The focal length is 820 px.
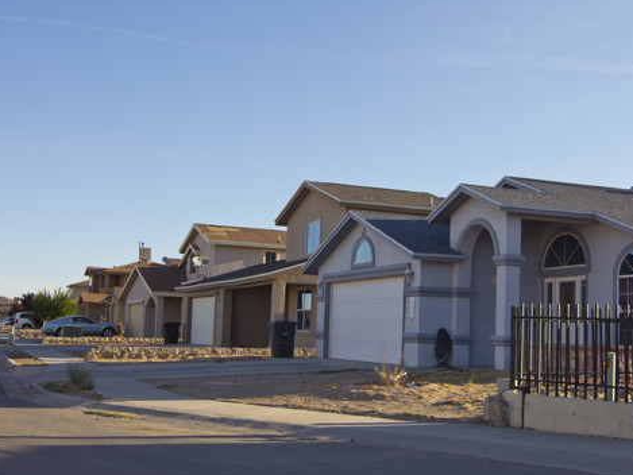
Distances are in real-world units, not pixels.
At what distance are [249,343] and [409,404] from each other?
24390 millimetres

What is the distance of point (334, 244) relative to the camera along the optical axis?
2742cm

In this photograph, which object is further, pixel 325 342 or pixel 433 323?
pixel 325 342

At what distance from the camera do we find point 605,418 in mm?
11314

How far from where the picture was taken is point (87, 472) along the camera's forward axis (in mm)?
8367

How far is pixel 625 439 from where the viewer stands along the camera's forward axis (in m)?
10.9

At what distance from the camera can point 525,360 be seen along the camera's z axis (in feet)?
41.1

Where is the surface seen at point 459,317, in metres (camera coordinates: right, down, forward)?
(3.88, 2.18, 22.16)

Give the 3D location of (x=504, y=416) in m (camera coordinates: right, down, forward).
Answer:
(2.88, 2.74, 12.52)

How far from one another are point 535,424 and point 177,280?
4297 cm

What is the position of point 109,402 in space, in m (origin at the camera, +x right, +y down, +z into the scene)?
(-3.94, 3.16, 15.68)

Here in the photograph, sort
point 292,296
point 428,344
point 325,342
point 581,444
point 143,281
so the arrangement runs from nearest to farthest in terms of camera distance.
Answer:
point 581,444 → point 428,344 → point 325,342 → point 292,296 → point 143,281

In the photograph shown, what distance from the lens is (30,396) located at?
17.8m

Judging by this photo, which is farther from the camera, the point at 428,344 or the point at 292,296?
the point at 292,296

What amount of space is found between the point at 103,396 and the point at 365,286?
423 inches

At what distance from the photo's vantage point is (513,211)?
2010 cm

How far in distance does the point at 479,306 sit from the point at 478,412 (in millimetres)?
8932

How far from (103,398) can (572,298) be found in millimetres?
12428

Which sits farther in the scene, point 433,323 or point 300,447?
point 433,323

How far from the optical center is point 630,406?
36.1ft

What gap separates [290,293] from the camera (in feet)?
112

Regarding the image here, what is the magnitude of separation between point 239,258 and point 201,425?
34.7 meters

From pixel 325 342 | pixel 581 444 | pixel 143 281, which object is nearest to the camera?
pixel 581 444
